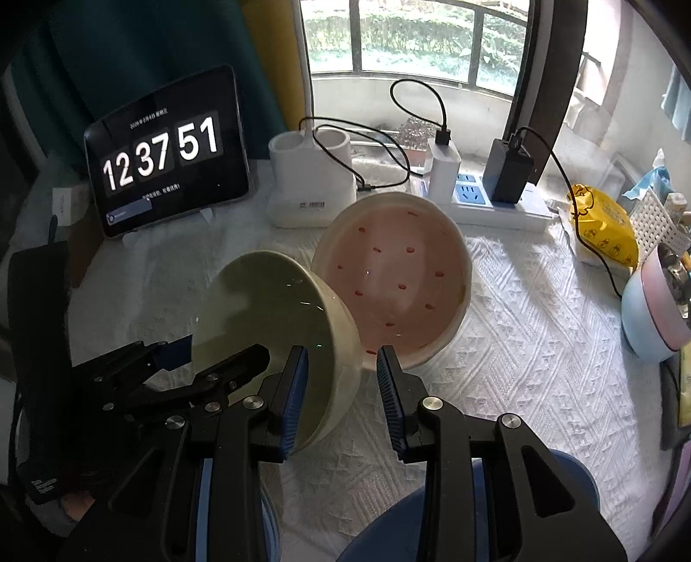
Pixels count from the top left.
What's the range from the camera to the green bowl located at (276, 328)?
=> 16.6 cm
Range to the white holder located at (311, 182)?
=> 27.2 cm
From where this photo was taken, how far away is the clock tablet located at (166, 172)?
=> 25.6 cm
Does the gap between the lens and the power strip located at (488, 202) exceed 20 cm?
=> yes
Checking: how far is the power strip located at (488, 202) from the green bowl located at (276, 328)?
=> 25.3 cm
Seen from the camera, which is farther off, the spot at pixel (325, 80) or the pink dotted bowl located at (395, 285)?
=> the spot at pixel (325, 80)
